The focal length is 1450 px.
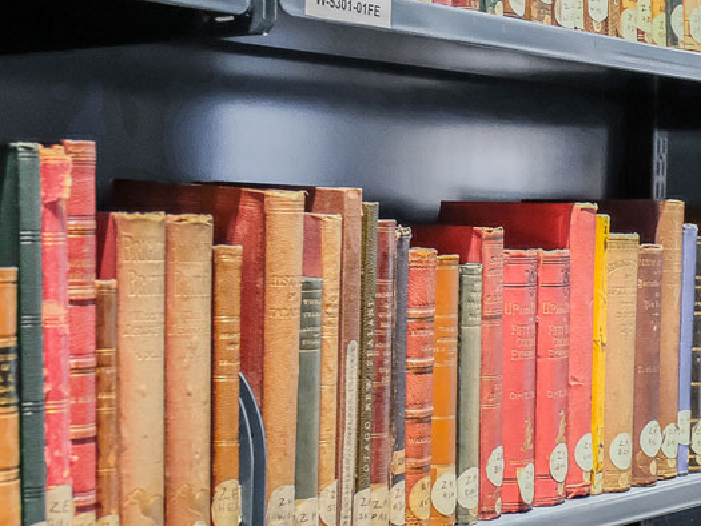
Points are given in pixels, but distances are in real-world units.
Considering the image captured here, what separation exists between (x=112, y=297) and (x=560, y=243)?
0.48 m

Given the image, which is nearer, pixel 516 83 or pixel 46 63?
pixel 46 63

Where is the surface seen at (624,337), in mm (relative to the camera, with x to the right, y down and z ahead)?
(262, 71, 1362)

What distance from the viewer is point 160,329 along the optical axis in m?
1.02

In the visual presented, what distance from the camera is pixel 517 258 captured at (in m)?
1.26

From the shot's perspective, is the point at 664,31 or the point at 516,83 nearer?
the point at 664,31

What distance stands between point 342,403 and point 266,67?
1.51 feet

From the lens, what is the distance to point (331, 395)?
43.8 inches

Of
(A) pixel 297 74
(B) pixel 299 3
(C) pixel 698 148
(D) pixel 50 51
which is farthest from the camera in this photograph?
(C) pixel 698 148

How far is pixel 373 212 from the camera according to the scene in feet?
3.74

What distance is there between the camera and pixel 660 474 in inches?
56.0

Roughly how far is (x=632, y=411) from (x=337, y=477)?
15.1 inches

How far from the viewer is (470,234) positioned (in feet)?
4.06

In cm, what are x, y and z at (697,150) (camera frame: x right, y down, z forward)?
(48, -16, 196)

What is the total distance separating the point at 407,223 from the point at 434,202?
46 millimetres

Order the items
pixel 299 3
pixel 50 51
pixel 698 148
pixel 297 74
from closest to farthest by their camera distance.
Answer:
pixel 299 3 < pixel 50 51 < pixel 297 74 < pixel 698 148

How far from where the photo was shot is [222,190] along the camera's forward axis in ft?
3.59

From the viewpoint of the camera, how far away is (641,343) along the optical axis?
1.39 m

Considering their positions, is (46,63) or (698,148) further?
(698,148)

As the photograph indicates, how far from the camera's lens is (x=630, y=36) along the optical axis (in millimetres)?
1342

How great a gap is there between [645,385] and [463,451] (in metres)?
0.26

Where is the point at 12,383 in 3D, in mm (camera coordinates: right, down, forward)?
(-210, 76, 944)

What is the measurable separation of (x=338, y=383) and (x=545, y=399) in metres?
0.26
